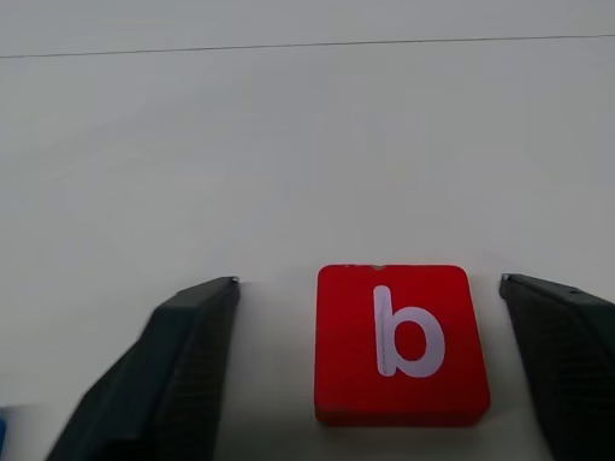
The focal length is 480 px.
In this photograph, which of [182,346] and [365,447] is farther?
[365,447]

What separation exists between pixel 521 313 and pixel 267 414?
0.057 metres

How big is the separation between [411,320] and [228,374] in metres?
0.042

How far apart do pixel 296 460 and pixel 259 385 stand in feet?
0.058

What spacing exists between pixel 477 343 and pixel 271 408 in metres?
0.046

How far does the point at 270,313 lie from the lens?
11.6cm

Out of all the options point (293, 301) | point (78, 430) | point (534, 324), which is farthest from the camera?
point (293, 301)

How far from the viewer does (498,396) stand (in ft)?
0.336

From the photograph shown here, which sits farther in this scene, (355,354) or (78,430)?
(355,354)

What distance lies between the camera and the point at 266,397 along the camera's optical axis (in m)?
0.103

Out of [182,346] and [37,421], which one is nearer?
[182,346]

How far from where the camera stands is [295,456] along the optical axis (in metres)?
0.095

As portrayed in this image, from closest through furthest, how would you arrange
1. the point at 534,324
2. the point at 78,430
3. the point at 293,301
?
1. the point at 78,430
2. the point at 534,324
3. the point at 293,301

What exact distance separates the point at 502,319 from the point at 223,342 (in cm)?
6.8

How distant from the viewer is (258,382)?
10.5cm

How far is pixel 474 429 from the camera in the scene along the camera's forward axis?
98 mm

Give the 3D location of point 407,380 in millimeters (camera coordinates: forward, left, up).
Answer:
(92, -20, -30)

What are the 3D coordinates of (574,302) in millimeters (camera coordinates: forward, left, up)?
(75, -43, -12)

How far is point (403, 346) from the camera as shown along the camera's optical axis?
0.317 feet

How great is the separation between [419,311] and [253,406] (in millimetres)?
41

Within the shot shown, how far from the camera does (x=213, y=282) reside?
0.099 meters

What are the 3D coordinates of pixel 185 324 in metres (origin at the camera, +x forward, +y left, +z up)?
(0.072, 0.018, -0.014)

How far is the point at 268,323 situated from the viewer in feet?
0.374
